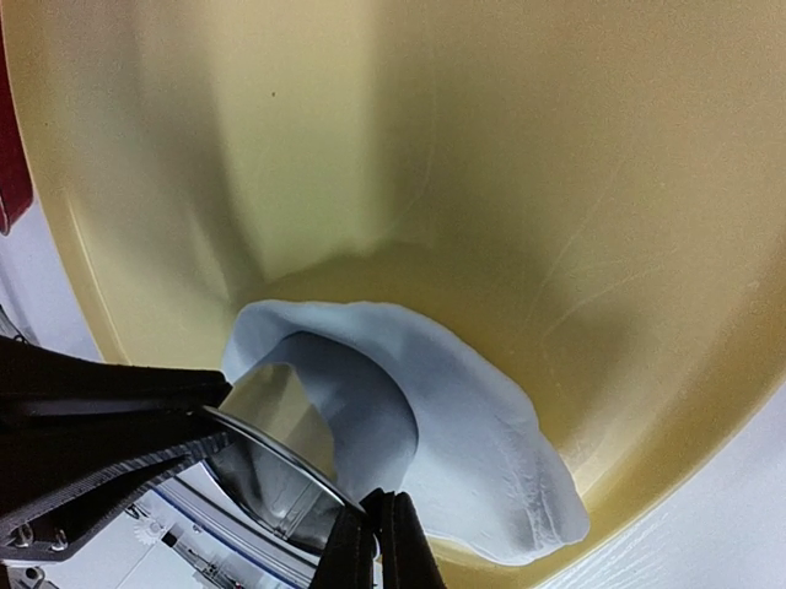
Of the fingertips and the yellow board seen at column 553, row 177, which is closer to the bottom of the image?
the fingertips
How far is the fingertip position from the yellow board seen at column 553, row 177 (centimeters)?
8.2
